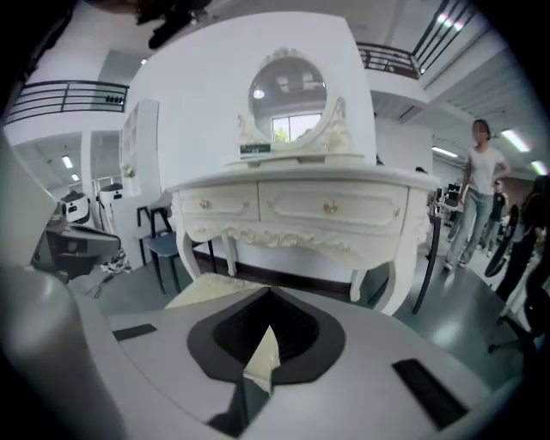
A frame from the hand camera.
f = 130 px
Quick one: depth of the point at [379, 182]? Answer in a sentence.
Its depth is about 179 millimeters.

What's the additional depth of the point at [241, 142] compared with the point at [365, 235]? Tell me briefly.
About 375 millimeters further away.

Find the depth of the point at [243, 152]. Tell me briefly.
Maybe 528 millimeters.

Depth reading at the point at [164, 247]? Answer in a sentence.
The camera is 553 millimeters from the point at [164, 247].

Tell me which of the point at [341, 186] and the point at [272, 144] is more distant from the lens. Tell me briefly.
the point at [272, 144]

